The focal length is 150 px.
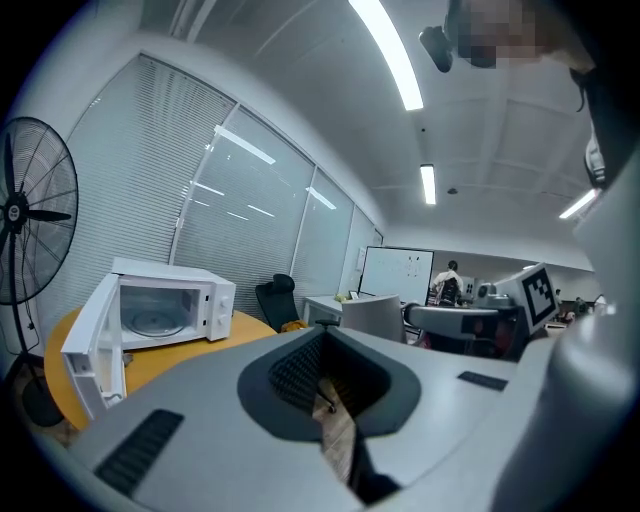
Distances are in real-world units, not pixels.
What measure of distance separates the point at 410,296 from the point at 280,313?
2.037 meters

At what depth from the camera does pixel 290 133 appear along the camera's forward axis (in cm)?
138.0

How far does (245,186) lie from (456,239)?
4690mm

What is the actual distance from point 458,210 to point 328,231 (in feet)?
12.915

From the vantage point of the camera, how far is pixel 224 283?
0.533m

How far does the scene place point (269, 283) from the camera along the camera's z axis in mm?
1325

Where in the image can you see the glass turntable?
(154, 323)

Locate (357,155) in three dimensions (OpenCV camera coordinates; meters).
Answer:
(0.691, -1.965, 2.599)

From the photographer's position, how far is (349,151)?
2.379 meters

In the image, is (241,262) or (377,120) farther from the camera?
(377,120)

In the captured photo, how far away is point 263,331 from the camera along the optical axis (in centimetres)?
75.0

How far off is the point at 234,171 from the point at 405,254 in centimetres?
264.1

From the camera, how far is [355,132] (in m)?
2.246

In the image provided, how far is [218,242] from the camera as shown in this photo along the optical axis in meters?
1.013

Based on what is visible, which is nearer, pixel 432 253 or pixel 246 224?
pixel 246 224

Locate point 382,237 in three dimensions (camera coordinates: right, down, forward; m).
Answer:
(1.781, -0.538, 4.263)

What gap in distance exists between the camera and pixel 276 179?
135.2 cm

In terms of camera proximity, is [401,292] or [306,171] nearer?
[306,171]
